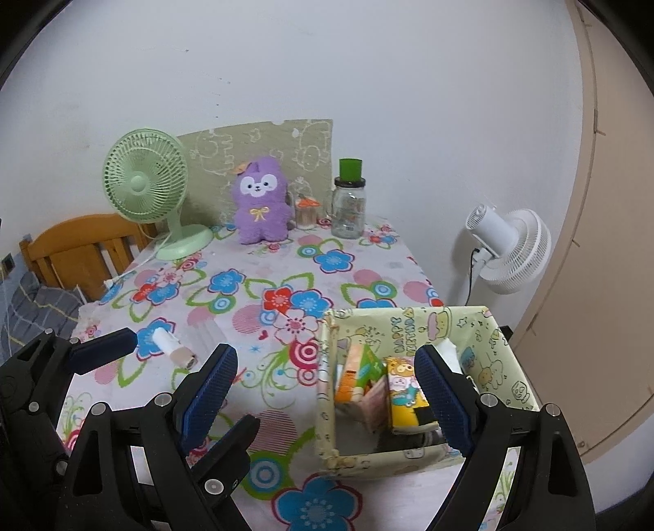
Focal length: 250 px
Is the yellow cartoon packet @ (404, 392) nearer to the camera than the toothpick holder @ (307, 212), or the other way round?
the yellow cartoon packet

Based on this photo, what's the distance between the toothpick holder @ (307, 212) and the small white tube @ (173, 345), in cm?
about 44.0 centimeters

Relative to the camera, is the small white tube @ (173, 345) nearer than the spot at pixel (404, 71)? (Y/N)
Y

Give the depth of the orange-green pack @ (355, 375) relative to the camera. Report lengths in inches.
about 9.2 inches

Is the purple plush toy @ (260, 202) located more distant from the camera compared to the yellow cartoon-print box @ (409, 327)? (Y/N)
Y

